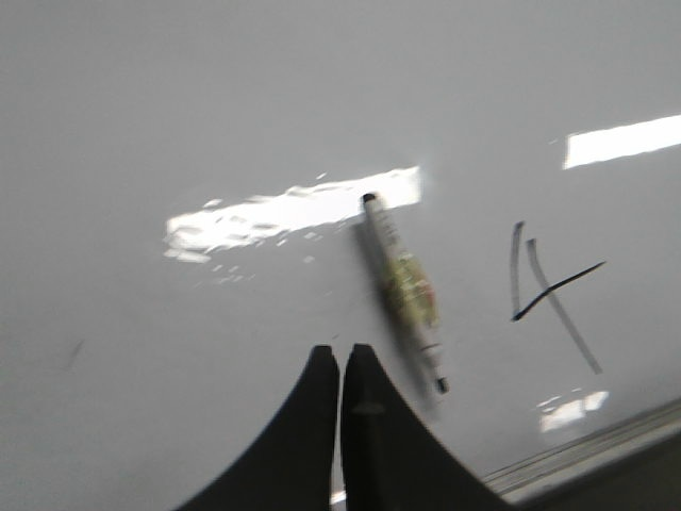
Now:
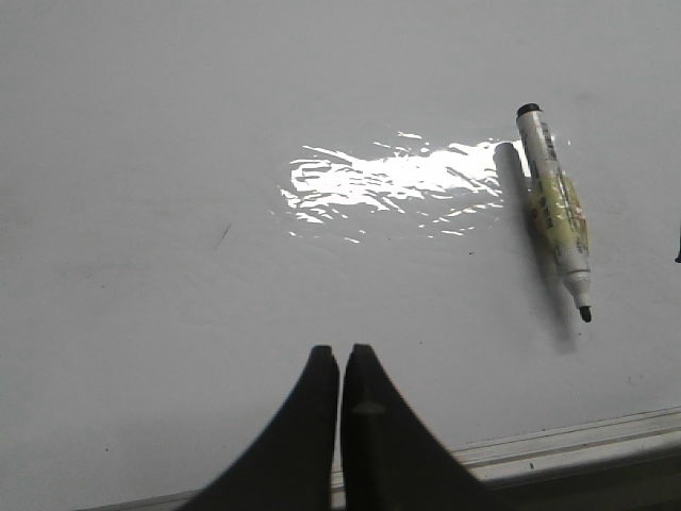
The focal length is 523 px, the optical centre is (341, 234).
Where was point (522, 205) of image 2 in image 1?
[377, 284]
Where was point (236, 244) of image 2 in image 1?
[89, 362]
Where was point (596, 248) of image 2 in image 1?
[443, 318]
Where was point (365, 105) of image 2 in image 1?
[221, 199]
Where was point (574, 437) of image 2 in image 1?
hidden
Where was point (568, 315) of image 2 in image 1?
[427, 387]
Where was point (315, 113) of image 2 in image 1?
[169, 211]
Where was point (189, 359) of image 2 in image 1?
[41, 502]
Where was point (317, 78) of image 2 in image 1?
[169, 175]
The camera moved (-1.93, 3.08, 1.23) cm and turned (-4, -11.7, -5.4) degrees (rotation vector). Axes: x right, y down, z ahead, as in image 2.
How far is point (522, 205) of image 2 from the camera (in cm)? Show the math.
Same point in image 1: (377, 284)
Lens distortion: small
Without the rotation = (377, 284) rotated by (4, 11.7, 5.4) degrees = (483, 257)
Shift in y = 257 - 205 = 52 px
Pixels from centre = 257 - 234 = 23 px
Depth = (focal length * move down - pixels from centre * move ahead) / shift = (523 * 3.08 - 23 * 1.23) / 52 = (1610.84 - 28.29) / 52 = 1582.55 / 52 = 30.4 cm
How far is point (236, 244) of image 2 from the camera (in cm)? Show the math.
Same point in image 1: (89, 362)
Lens distortion: small
Without the rotation = (89, 362) rotated by (4, 11.7, 5.4) degrees = (204, 299)
Shift in y = 299 - 244 = 55 px
Pixels from centre = 299 - 234 = 65 px
Depth = (focal length * move down - pixels from centre * move ahead) / shift = (523 * 3.08 - 65 * 1.23) / 55 = (1610.84 - 79.95) / 55 = 1530.89 / 55 = 27.8 cm
